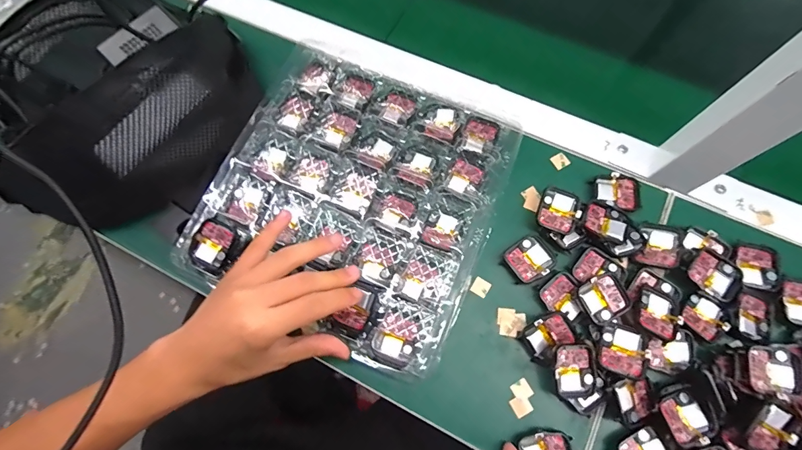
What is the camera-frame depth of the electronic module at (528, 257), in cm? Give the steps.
Edge pixels: (516, 243), (543, 277)
Actual size parallel to the image plane ~ 4.2 cm
Size in pixels = sqrt((543 - 516)**2 + (277 - 243)**2) = 43 px
Focal length ~ 370 px
Depth = focal length * actual size / size in pixels = 370 * 4.2 / 43 = 36.1 cm
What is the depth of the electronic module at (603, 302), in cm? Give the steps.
Edge pixels: (590, 279), (617, 318)
Actual size parallel to the image plane ~ 4.2 cm
Size in pixels = sqrt((617 - 590)**2 + (318 - 279)**2) = 47 px
Depth = focal length * actual size / size in pixels = 370 * 4.2 / 47 = 33.1 cm
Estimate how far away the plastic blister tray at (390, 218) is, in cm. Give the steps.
Edge pixels: (215, 174), (469, 286)
Actual size parallel to the image plane ~ 27.8 cm
Size in pixels = sqrt((469 - 215)**2 + (286 - 174)**2) = 278 px
Depth = focal length * actual size / size in pixels = 370 * 27.8 / 278 = 37.0 cm
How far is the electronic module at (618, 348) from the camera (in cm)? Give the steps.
Edge pixels: (621, 326), (621, 375)
Actual size parallel to the image plane ~ 4.2 cm
Size in pixels = 375 - 326 = 49 px
Depth = focal length * actual size / size in pixels = 370 * 4.2 / 49 = 31.7 cm
